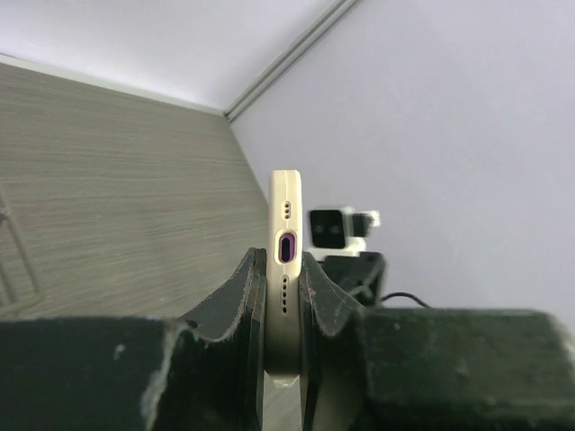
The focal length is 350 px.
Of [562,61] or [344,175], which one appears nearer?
[562,61]

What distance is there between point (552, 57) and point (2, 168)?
2.772ft

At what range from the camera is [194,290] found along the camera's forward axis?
0.570 m

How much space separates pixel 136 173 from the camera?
60.5cm

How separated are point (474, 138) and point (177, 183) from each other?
563 millimetres

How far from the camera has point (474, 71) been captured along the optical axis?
2.128 feet

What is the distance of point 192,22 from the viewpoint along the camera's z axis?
65.1 centimetres

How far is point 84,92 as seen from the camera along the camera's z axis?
60.8 centimetres

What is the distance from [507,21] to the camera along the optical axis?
0.618m

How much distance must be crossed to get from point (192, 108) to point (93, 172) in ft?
1.158

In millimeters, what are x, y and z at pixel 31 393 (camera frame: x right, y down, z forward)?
(-22, 15, 30)

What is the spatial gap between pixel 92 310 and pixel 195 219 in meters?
0.255

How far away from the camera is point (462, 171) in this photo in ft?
2.189

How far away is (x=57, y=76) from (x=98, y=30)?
0.104 metres

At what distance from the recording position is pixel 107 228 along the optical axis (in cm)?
51.1

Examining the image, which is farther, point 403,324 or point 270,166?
point 270,166

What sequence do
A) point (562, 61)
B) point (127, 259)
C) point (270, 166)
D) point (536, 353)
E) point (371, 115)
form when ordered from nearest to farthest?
point (536, 353) → point (127, 259) → point (562, 61) → point (371, 115) → point (270, 166)

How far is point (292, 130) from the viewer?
34.16 inches

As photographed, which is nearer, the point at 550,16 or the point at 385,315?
the point at 385,315

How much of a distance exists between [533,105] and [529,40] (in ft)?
0.371

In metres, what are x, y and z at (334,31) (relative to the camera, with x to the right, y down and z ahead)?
(0.106, -0.418, 0.796)

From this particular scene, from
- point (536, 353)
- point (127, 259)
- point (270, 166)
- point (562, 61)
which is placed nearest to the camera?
point (536, 353)

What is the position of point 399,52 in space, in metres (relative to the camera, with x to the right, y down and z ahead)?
(0.229, -0.335, 0.721)
